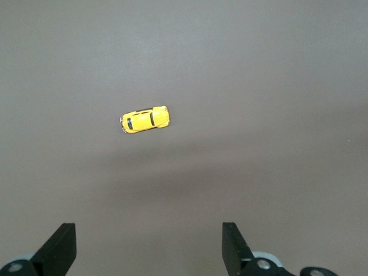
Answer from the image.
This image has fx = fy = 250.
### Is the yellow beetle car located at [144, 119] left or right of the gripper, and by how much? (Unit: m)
left: 0.036

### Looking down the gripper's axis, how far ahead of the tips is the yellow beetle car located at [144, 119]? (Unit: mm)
387

